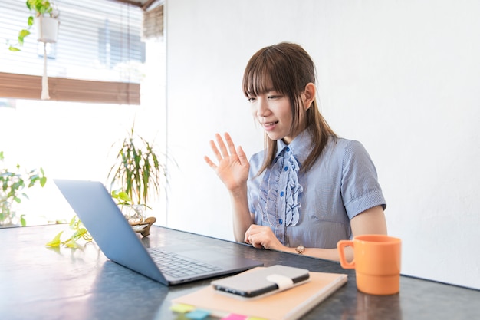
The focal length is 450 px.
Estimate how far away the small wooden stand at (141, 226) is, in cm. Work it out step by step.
Edge pixels: (129, 222), (155, 222)
Actual span parallel to the image plane ≈ 8.2 cm
Span in pixels = 155 − 129 = 26 px
Distance = focal length × actual span / span in pixels = 450 × 8.2 / 26 = 141.9 cm
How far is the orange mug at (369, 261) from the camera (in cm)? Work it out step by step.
Edge pixels: (340, 263), (401, 263)
Actual span parallel to the image plane ≈ 10.6 cm
Span in pixels = 401 − 340 = 61 px
Distance = focal length × actual span / span in pixels = 450 × 10.6 / 61 = 78.2 cm
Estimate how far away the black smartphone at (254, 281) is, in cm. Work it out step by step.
Edge pixels: (221, 292), (304, 269)
Actual span parallel to the image plane ≈ 14.6 cm
Span in pixels = √((304 − 221)² + (292 − 269)²) = 86 px
Distance = focal length × actual span / span in pixels = 450 × 14.6 / 86 = 76.4 cm
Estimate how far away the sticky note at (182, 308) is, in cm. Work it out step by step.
Edge pixels: (170, 307), (194, 309)
Actual span parallel to the image plane ≈ 3.8 cm
Span in pixels = √((194 − 170)² + (309 − 307)²) = 24 px
Distance = focal length × actual span / span in pixels = 450 × 3.8 / 24 = 71.2 cm
